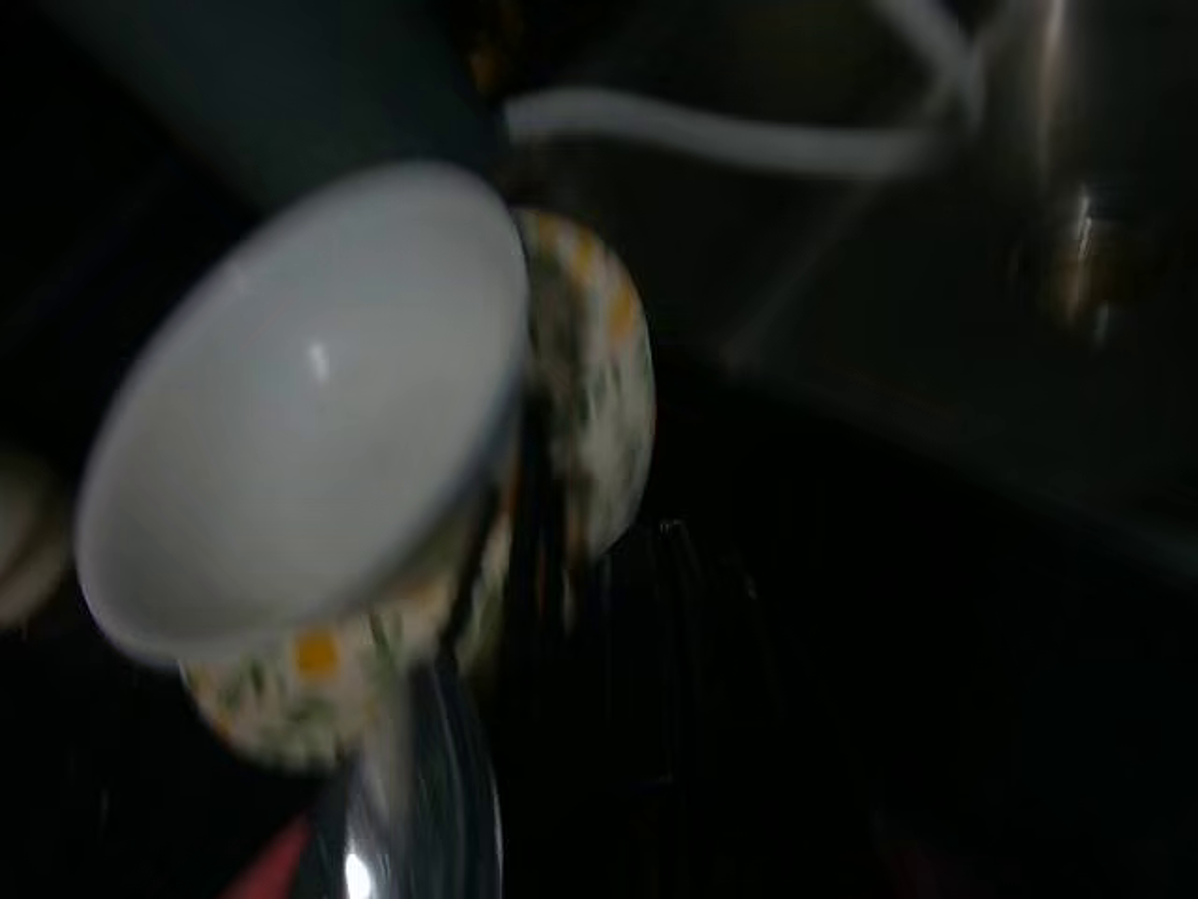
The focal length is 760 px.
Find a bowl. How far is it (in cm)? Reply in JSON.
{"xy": [309, 403], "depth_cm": 26.3}
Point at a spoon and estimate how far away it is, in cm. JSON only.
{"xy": [422, 804], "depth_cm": 13.5}
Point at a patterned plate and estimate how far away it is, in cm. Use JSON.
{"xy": [599, 403], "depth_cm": 23.0}
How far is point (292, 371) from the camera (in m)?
0.26
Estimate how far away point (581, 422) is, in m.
0.23
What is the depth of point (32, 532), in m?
0.31
